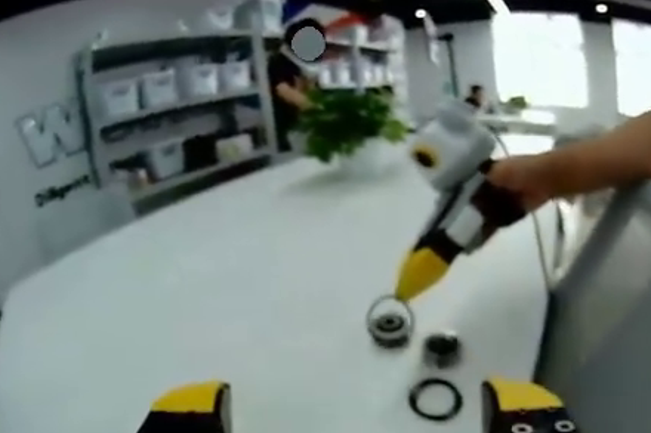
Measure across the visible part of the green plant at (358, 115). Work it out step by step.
Physical span ≈ 27.9 cm
Edges: (302, 131), (391, 106)
Span in pixels = √((391 − 302)² + (131 − 106)²) = 92 px
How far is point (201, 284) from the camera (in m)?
0.489
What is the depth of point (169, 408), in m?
0.081
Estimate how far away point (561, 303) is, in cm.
33.4
